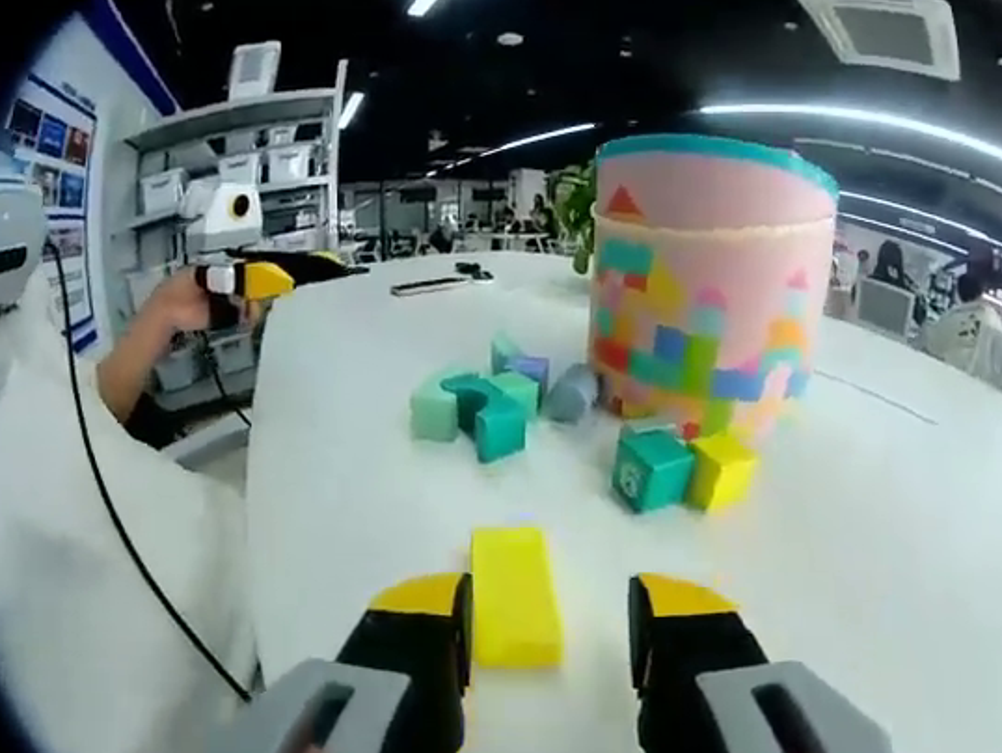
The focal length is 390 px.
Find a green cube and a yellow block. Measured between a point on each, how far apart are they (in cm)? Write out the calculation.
Green cube: at (514, 384), depth: about 26.0 cm
Yellow block: at (514, 608), depth: about 11.7 cm
Offset in the image plane: about 8.0 cm
Depth offset = 26.0 - 11.7 = 14.3 cm
Total distance = sqrt(offset in the image plane^2 + depth offset^2) = sqrt(8.0^2 + 14.3^2) = 16.4 cm
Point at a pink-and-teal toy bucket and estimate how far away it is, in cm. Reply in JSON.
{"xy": [714, 226], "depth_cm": 19.4}
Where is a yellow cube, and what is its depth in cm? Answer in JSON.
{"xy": [725, 463], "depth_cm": 17.6}
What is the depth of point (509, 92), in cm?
336.4
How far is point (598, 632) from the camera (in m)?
0.12
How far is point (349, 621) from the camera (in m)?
0.12
